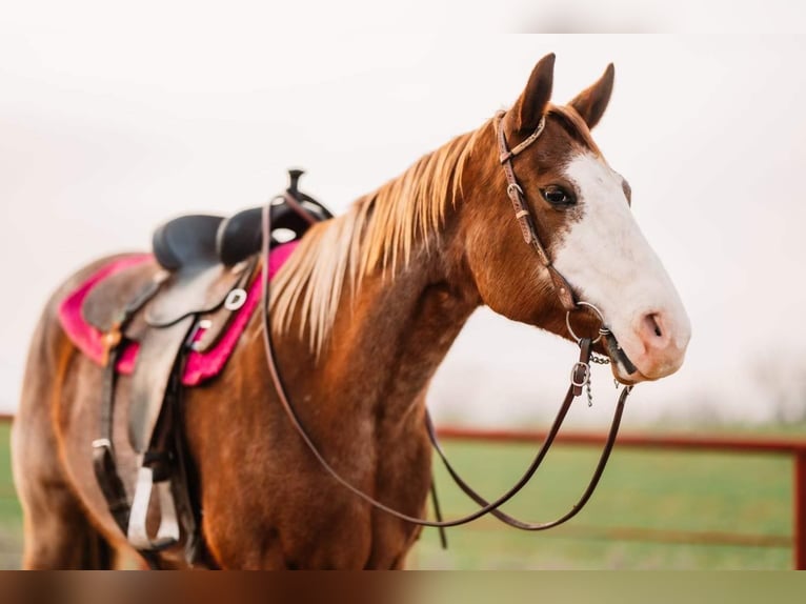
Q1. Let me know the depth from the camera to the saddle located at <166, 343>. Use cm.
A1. Close to 273.5 cm.

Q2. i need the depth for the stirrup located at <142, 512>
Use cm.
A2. About 263.9 cm from the camera.

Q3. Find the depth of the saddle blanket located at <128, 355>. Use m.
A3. Roughly 2.889 m from the viewpoint.

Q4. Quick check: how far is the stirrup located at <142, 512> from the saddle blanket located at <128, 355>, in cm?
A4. Roughly 43.4 cm in a straight line.

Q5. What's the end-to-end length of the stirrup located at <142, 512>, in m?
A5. About 0.187 m.

